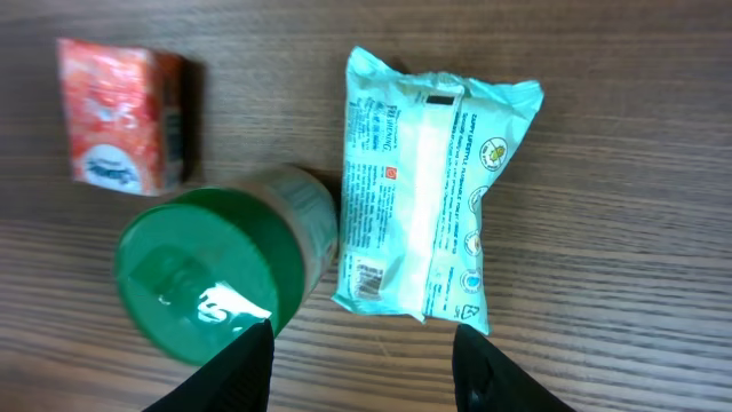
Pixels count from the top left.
Were the wrist camera rolled upside down about its lens axis, would the teal packet seen at (438, 124) show up to the left or right of the red snack packet seen at (120, 80)?
Answer:
Left
To slide the teal packet seen at (438, 124) until it touches the green-lidded jar, which way, right or left, must the teal packet seen at (438, 124) be pushed as seen in the image?
Answer:
Left
The green-lidded jar would fall on which page of a book spread, right or left, if the image is printed as-is?
Answer:
Left
If you swept your eyes down from the top edge of the picture, which of the green-lidded jar or the red snack packet seen at (120, 80) would you come to first?
Answer:
The red snack packet
